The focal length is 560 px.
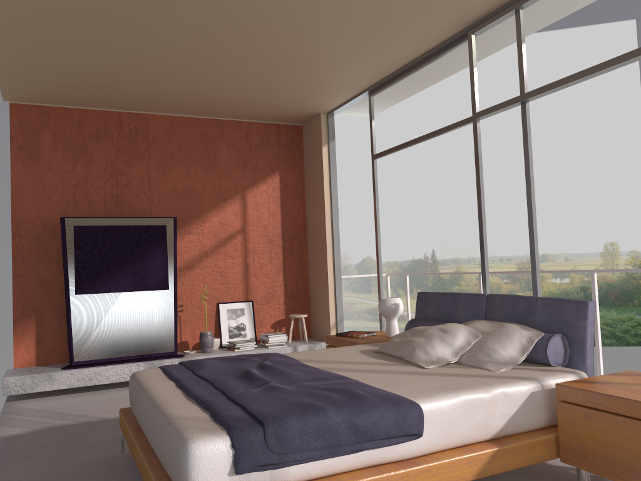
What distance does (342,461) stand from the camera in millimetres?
2358

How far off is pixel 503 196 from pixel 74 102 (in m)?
19.4

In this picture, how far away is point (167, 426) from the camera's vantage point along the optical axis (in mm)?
2404

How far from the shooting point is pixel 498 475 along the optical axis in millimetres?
3094

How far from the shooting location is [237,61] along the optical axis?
519 cm

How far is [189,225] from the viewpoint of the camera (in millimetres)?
6816

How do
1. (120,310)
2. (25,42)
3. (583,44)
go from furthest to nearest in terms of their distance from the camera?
(583,44) → (120,310) → (25,42)

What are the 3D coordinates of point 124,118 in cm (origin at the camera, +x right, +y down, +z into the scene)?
(-232, -145, 656)

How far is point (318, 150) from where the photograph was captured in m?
7.11

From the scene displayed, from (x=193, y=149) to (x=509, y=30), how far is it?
390cm

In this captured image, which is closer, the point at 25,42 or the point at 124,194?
the point at 25,42

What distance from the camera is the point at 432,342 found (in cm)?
352

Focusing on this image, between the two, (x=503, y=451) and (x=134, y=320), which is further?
(x=134, y=320)

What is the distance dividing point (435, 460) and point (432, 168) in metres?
21.7

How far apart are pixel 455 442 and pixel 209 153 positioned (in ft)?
17.1

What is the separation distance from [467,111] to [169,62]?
1984 cm

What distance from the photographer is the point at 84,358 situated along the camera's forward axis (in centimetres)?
577

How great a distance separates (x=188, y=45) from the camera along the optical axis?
4.78 metres

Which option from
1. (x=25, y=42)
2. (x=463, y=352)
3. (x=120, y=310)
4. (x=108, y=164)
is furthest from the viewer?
(x=108, y=164)

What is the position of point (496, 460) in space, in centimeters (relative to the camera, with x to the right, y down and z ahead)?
(84, 104, 263)

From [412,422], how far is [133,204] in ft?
16.4

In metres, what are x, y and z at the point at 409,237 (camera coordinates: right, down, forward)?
(3.75, -0.12, 23.51)

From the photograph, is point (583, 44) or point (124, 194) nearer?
point (124, 194)
